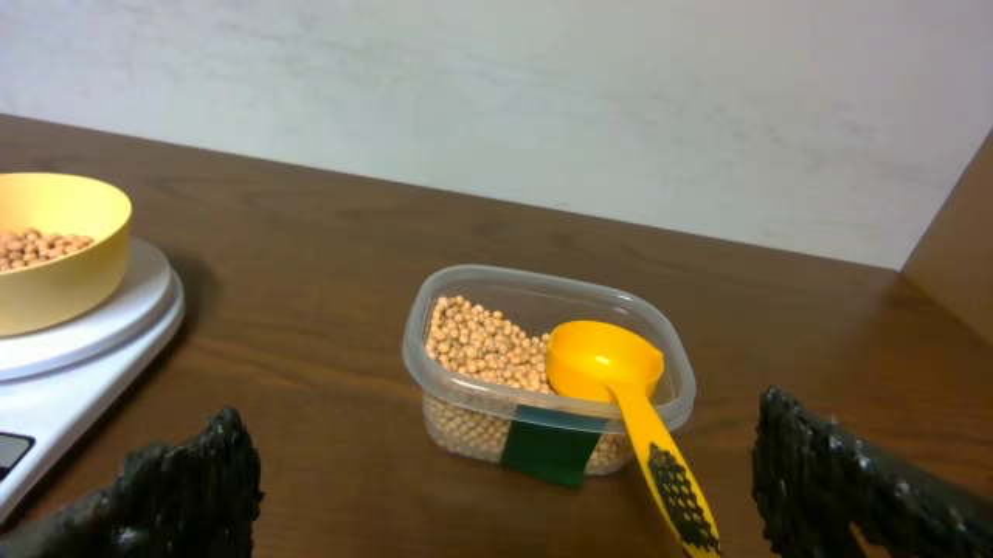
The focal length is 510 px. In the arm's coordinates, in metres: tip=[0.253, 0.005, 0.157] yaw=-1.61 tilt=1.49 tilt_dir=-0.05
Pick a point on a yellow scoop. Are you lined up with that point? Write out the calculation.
Yellow scoop: at (605, 363)
Going straight down, the gripper lands: below the image
Error right in the image ≈ 0.084 m
Error up in the image ≈ 0.167 m
Image right, in the arm's axes = (cos(yaw), sin(yaw)) = (cos(-1.61), sin(-1.61)) = (-0.039, -0.999)
Image up, in the arm's axes = (-sin(yaw), cos(yaw)) = (0.999, -0.039)
Move = error right × image right + error up × image up = 0.084 × (-0.039, -0.999) + 0.167 × (0.999, -0.039) = (0.164, -0.090) m
Goal = tip + move = (0.253, 0.005) + (0.164, -0.090) = (0.417, -0.085) m
Distance to move = √(0.164² + (-0.090)²) = 0.187 m
Lined up (within 0.02 m)? 0.187 ≥ 0.02, so no
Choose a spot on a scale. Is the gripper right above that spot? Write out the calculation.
Scale: at (70, 365)
Going straight down, the gripper lands: below the image
Error right in the image ≈ -0.206 m
Error up in the image ≈ 0.141 m
Image right, in the arm's axes = (cos(yaw), sin(yaw)) = (cos(-1.61), sin(-1.61)) = (-0.039, -0.999)
Image up, in the arm's axes = (-sin(yaw), cos(yaw)) = (0.999, -0.039)
Move = error right × image right + error up × image up = -0.206 × (-0.039, -0.999) + 0.141 × (0.999, -0.039) = (0.149, 0.200) m
Goal = tip + move = (0.253, 0.005) + (0.149, 0.200) = (0.402, 0.205) m
Distance to move = √(0.149² + 0.200²) = 0.249 m
Lined up (within 0.02 m)? 0.249 ≥ 0.02, so no
